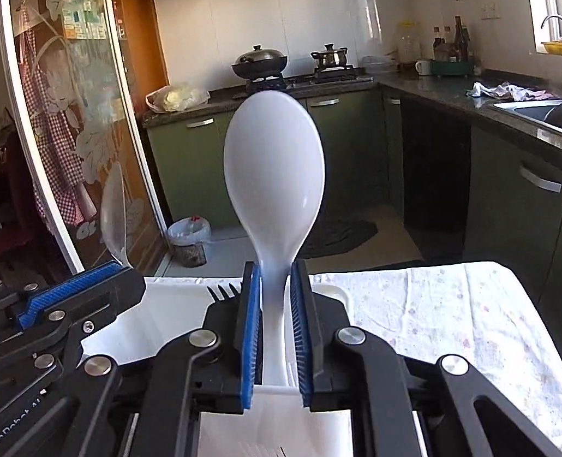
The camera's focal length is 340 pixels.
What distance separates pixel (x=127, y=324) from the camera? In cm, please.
18.4 centimeters.
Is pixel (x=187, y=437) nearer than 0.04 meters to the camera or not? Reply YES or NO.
NO.
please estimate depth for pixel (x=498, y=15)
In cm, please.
106.7 centimeters.
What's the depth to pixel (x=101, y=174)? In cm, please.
127.5 centimeters.
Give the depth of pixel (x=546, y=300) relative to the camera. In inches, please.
21.3 inches.
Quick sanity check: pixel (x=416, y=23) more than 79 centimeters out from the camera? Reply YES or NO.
YES.
